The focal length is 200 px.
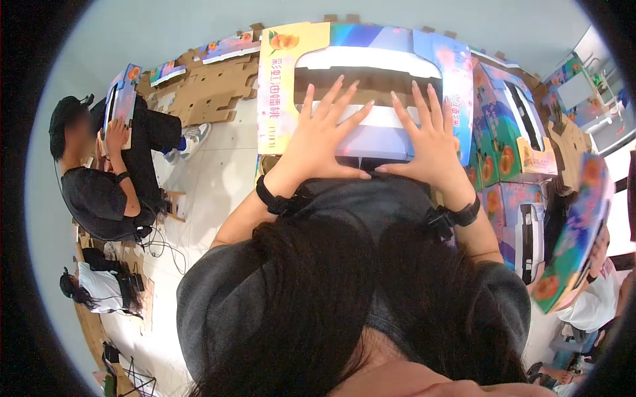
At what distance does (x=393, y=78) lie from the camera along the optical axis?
1.164 feet

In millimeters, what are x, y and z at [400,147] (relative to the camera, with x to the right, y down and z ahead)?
(112, -84, 326)

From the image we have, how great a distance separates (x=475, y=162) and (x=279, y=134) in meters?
0.641

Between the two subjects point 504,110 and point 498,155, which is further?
point 498,155

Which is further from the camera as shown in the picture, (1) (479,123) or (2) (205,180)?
(2) (205,180)

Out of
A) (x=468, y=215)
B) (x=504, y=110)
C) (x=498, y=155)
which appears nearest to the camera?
(x=468, y=215)

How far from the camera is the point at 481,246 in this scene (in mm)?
284

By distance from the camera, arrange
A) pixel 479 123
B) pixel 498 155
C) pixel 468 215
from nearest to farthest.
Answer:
1. pixel 468 215
2. pixel 498 155
3. pixel 479 123

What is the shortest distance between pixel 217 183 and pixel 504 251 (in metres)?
1.299

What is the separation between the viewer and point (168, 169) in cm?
102.5

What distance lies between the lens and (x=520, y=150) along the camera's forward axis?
0.349 m

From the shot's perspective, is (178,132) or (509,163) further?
(178,132)

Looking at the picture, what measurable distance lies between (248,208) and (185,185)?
102.7cm

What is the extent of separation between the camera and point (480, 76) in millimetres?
442

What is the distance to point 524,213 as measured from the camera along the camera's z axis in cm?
50.9

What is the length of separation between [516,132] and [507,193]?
182 millimetres

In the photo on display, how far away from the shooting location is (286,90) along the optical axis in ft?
0.997

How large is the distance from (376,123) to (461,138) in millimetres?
160

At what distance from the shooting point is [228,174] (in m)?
0.993

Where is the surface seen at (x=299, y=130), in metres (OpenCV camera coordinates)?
(-0.056, -0.104, 0.307)

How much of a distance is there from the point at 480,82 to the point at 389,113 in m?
0.455

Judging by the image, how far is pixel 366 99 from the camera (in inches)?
14.95

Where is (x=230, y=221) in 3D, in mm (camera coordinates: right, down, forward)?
(-183, 44, 322)
